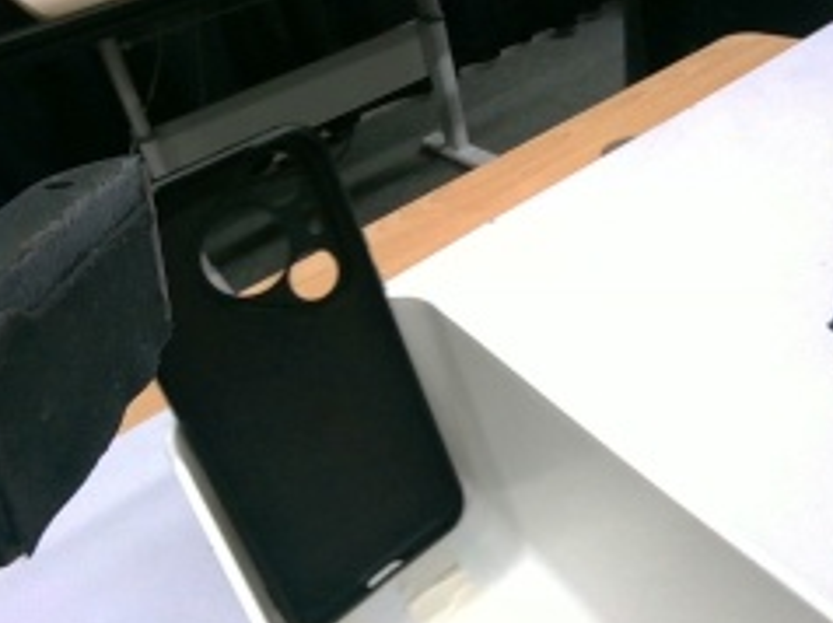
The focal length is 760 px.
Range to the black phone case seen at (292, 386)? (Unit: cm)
24.6 centimetres

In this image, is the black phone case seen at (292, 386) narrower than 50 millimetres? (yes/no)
no

